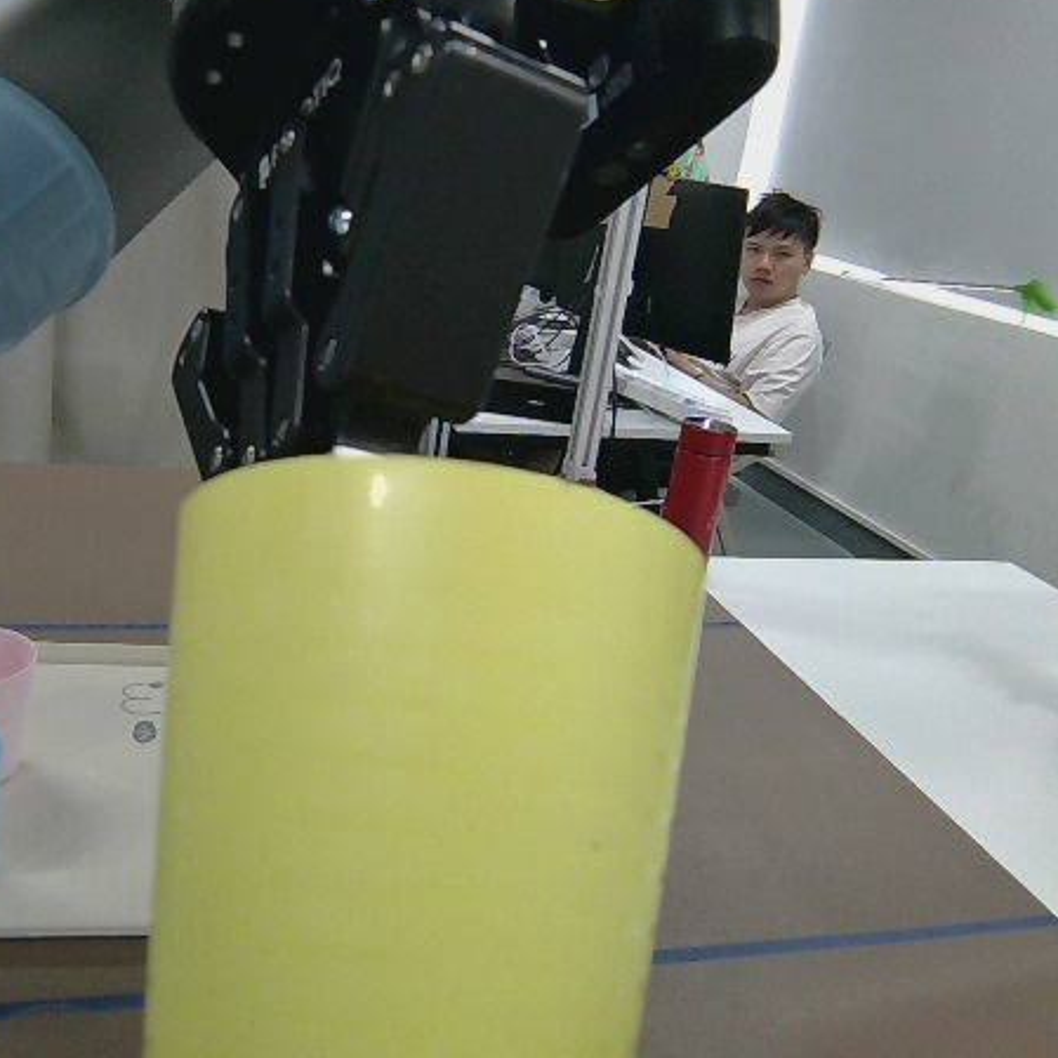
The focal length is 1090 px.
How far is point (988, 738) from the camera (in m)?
1.11
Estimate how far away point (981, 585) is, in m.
1.51
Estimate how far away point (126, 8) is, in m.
0.30
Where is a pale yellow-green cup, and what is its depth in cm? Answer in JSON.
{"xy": [437, 656], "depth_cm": 14.9}
